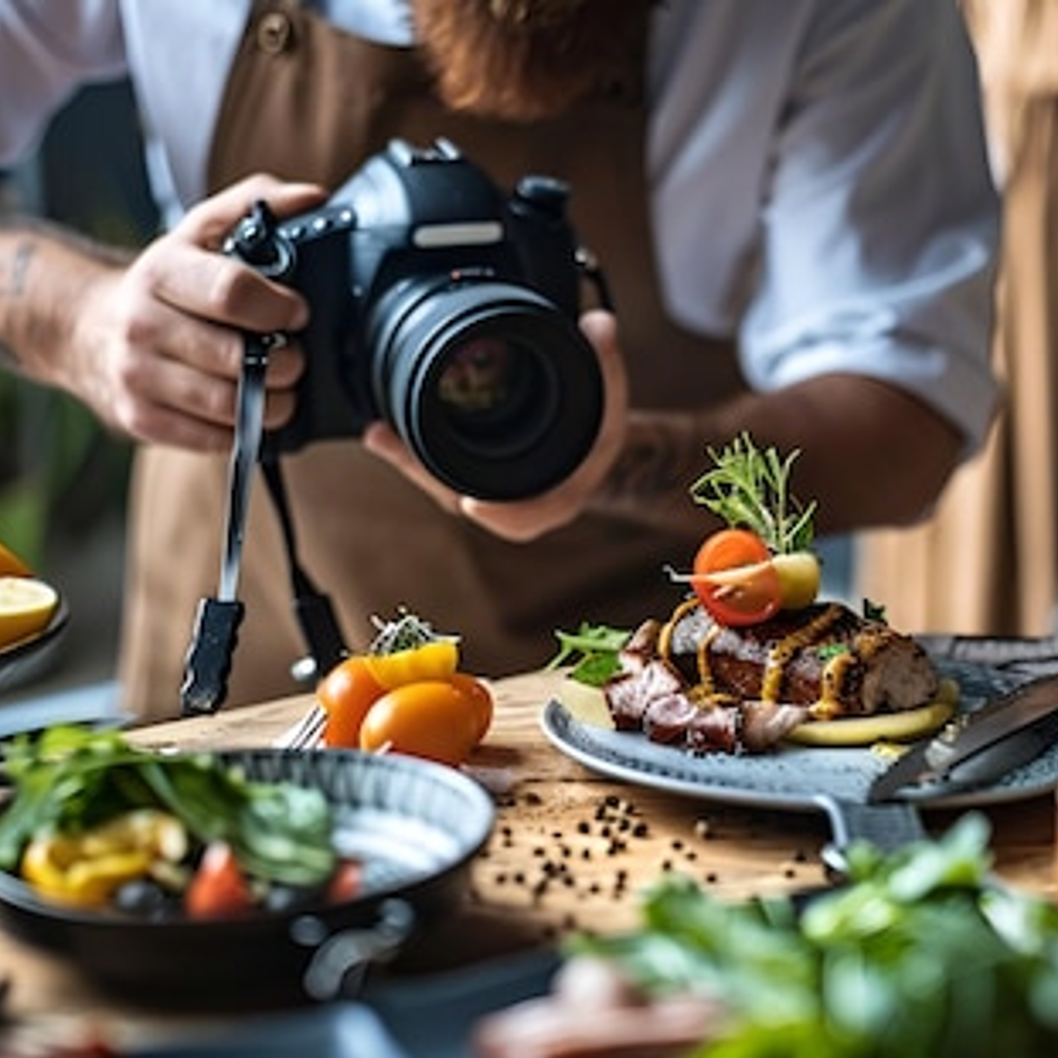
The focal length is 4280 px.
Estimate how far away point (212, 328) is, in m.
1.963
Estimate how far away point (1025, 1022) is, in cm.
127.3
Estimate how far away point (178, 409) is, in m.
2.014
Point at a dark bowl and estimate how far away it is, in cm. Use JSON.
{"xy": [277, 947], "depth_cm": 144.7}
